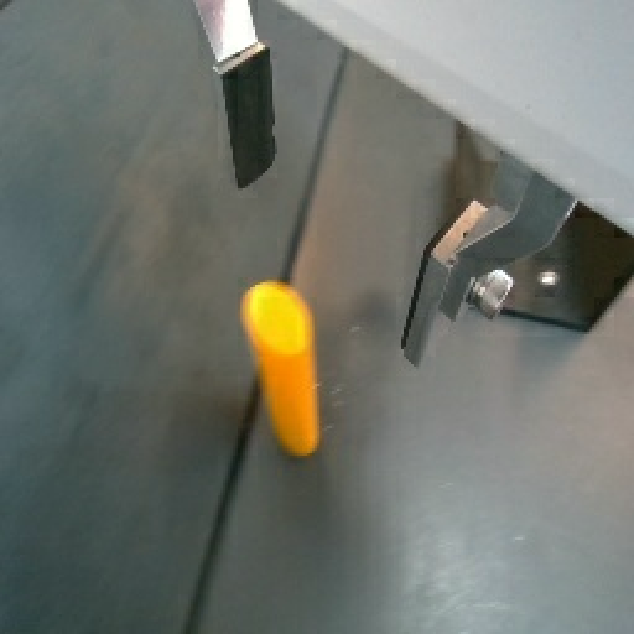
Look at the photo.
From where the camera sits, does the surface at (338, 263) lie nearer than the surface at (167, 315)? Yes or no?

No

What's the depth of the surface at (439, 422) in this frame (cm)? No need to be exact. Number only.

25

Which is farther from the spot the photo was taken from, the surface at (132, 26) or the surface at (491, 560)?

surface at (132, 26)

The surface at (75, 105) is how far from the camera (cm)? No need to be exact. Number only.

22

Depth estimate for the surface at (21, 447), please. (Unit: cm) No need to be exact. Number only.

17

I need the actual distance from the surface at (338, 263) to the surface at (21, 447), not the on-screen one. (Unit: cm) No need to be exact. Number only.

22

